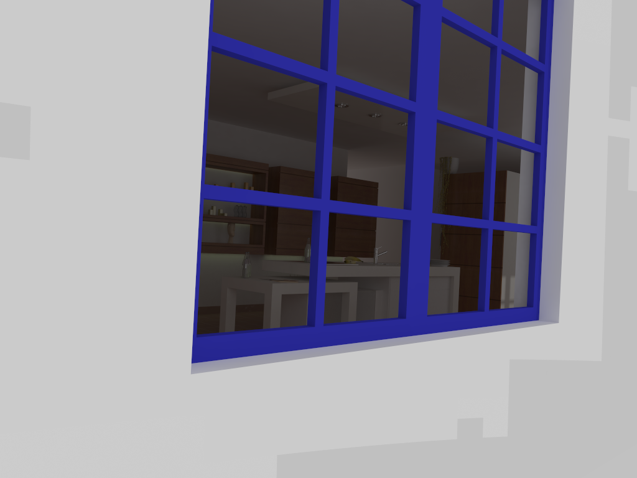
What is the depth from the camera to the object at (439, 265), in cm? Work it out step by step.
Edge pixels: (430, 265), (449, 265)
Actual span across the line of sight ≈ 20.9 cm
Apparent span = 449 − 430 = 19 px
Focal length ≈ 550 px
Depth = focal length × actual span ÷ apparent span = 550 × 20.9 ÷ 19 = 605.0 cm
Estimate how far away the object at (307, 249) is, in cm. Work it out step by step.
Edge pixels: (308, 237), (307, 262)
Actual span across the line of sight ≈ 23.1 cm
Apparent span = √((308 − 307)² + (262 − 237)²) = 25 px
Depth = focal length × actual span ÷ apparent span = 550 × 23.1 ÷ 25 = 508.2 cm
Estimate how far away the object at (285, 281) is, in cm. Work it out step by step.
Edge pixels: (269, 279), (298, 280)
Actual span across the line of sight ≈ 24.4 cm
Apparent span = √((298 − 269)² + (280 − 279)²) = 29 px
Depth = focal length × actual span ÷ apparent span = 550 × 24.4 ÷ 29 = 462.8 cm
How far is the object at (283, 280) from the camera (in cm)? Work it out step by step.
Edge pixels: (264, 279), (298, 281)
Actual span across the line of sight ≈ 29.6 cm
Apparent span = √((298 − 264)² + (281 − 279)²) = 34 px
Depth = focal length × actual span ÷ apparent span = 550 × 29.6 ÷ 34 = 478.8 cm
